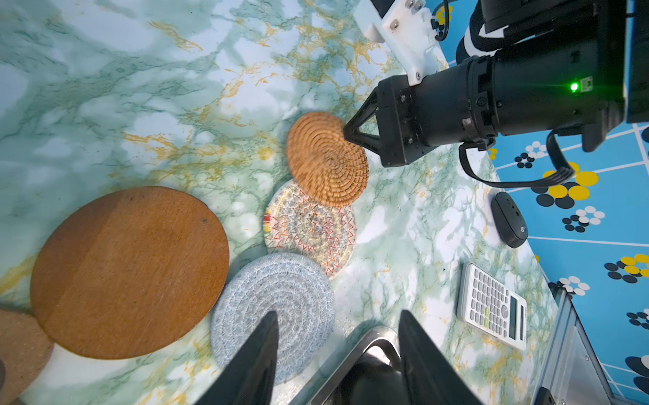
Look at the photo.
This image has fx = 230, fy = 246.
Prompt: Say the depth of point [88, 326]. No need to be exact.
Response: 16 cm

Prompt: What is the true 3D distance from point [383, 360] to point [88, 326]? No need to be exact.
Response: 26 cm

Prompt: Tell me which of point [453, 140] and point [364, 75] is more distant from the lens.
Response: point [364, 75]

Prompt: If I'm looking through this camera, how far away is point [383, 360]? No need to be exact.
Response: 26 cm

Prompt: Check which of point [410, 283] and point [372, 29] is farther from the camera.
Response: point [410, 283]

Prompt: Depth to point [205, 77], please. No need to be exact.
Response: 22 cm

